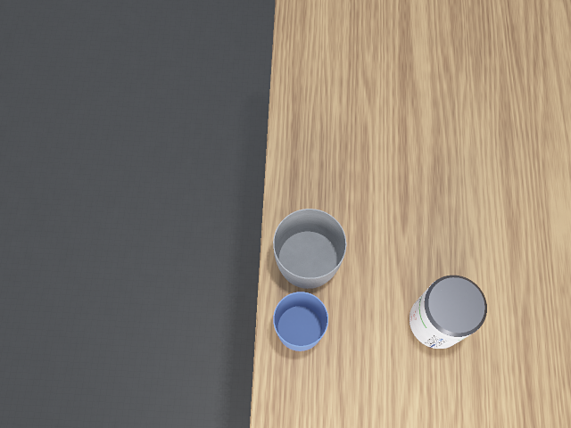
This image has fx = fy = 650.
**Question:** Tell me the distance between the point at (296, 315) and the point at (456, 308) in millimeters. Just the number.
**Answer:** 215

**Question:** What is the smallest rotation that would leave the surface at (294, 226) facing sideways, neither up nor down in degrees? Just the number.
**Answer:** 5

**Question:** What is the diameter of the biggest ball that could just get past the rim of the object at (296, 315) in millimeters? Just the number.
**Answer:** 66

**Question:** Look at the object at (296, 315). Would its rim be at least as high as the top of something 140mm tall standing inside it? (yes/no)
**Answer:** No.

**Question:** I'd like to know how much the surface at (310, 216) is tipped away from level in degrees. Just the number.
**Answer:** 88

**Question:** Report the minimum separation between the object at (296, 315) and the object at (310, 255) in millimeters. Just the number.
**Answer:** 15

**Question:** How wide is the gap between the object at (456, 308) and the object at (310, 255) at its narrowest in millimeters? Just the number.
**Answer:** 107

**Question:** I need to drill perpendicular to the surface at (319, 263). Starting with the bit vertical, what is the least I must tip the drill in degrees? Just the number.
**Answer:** 0

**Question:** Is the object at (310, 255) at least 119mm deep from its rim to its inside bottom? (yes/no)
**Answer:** No.

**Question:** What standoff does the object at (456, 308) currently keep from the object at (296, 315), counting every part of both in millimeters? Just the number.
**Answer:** 111

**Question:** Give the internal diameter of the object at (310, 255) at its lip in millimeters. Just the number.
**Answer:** 90

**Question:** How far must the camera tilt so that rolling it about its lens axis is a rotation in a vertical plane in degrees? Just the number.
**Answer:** 71

